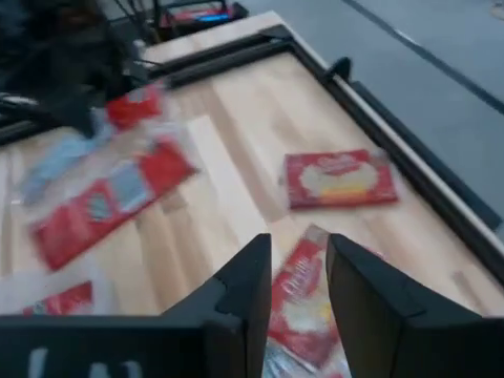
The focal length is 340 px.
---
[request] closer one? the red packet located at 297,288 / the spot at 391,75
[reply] The red packet located at 297,288
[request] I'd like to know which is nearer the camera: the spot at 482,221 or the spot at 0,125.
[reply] The spot at 482,221
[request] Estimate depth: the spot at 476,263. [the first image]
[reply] Approximately 436 mm
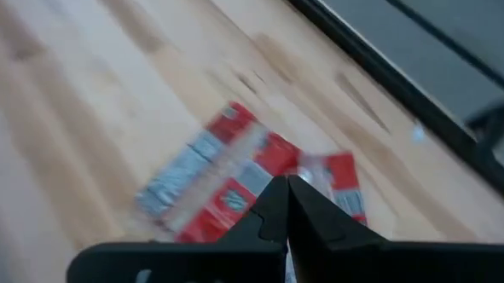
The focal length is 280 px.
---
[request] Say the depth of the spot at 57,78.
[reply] Approximately 351 mm
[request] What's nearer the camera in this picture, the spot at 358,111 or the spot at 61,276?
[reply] The spot at 61,276
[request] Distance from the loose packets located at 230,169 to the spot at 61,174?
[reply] Approximately 184 mm
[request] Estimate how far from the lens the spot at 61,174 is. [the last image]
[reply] Approximately 305 mm
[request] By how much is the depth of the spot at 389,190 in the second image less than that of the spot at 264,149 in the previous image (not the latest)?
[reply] 269 mm
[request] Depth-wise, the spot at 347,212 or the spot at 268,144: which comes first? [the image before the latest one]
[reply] The spot at 347,212
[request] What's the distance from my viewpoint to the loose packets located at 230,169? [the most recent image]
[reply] Approximately 318 mm
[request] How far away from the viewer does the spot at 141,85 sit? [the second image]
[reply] Approximately 356 mm
